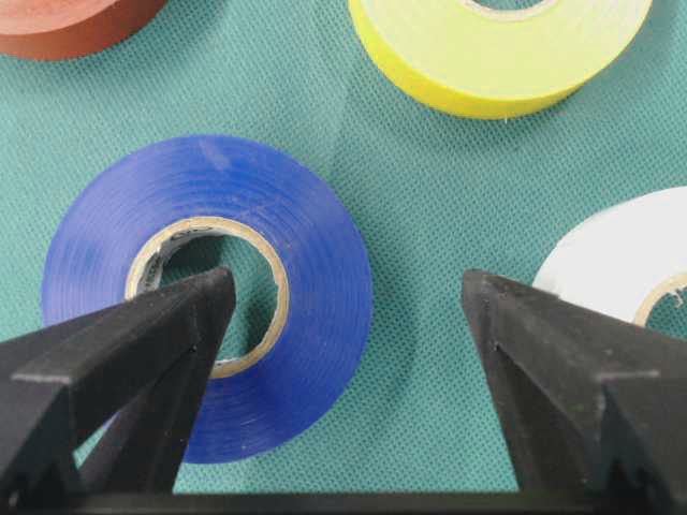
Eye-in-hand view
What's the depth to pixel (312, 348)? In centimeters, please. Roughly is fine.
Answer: 16 centimeters
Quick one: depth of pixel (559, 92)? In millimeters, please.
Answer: 165 millimeters
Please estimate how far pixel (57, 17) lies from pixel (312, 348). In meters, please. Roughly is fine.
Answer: 0.10 meters
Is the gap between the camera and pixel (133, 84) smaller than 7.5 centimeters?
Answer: no
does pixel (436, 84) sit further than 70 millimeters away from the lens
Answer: yes
